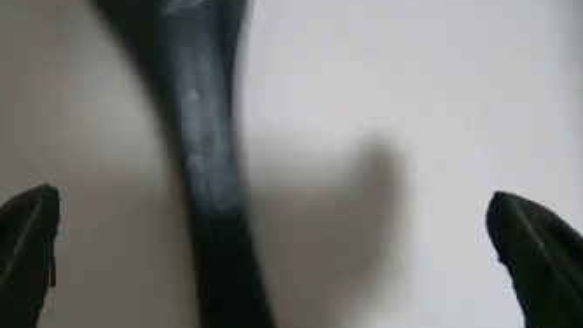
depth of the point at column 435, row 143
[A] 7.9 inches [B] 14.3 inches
A

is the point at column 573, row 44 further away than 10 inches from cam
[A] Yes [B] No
B

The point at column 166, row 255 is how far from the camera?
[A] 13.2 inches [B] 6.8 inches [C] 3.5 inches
B

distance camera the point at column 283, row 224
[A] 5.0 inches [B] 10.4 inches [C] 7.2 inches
C

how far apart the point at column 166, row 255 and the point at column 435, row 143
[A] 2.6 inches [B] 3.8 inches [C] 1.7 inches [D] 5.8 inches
B

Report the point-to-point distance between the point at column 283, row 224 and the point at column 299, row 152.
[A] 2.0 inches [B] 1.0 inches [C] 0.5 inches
B

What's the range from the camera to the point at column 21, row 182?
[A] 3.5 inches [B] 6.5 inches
B

